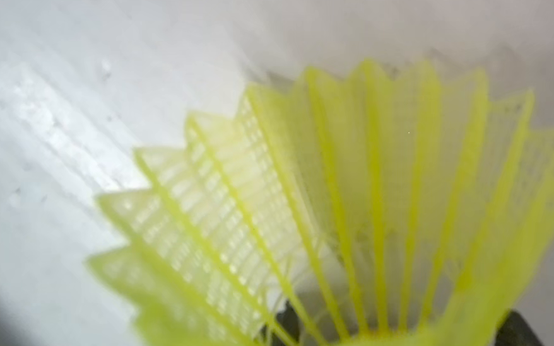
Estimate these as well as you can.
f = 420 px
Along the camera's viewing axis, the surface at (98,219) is 11 centimetres out.
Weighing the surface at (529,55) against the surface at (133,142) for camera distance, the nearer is the surface at (529,55).
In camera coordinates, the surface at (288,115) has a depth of 9 centimetres.
